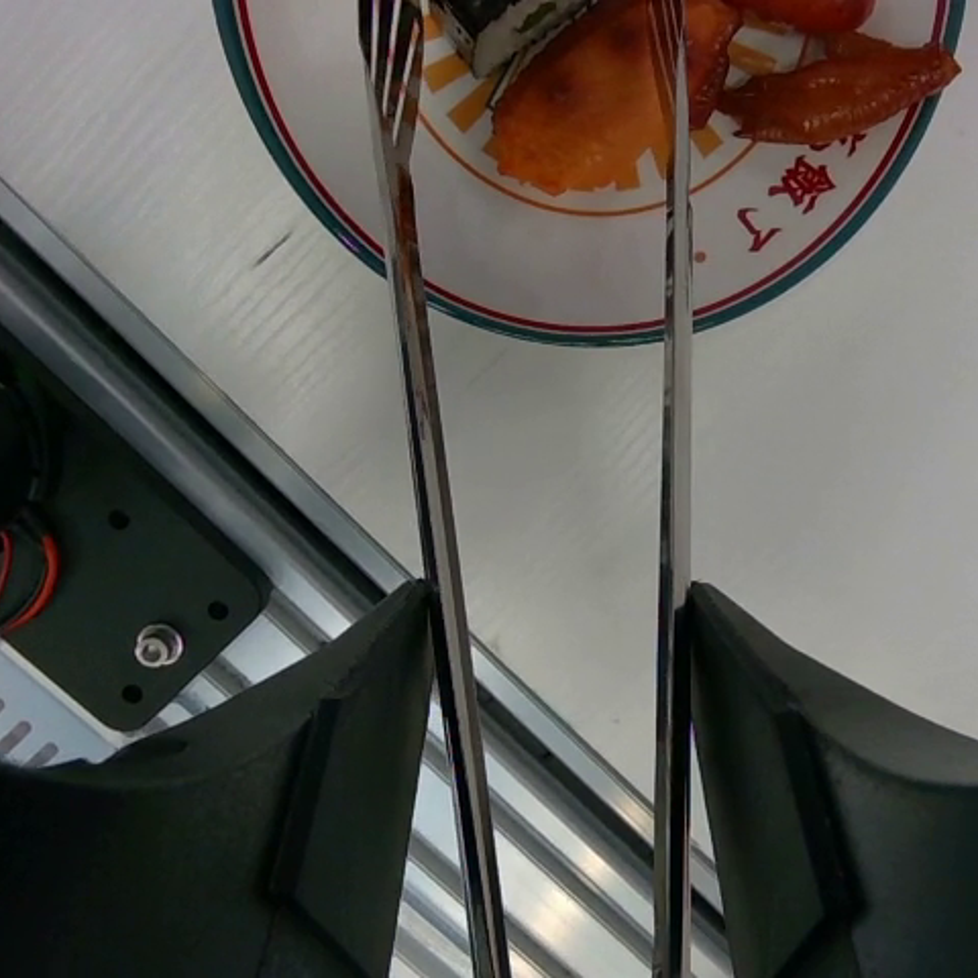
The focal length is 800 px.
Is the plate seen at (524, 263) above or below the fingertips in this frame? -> above
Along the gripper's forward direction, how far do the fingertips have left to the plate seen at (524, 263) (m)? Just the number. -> 0.119
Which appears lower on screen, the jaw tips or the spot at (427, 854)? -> the spot at (427, 854)
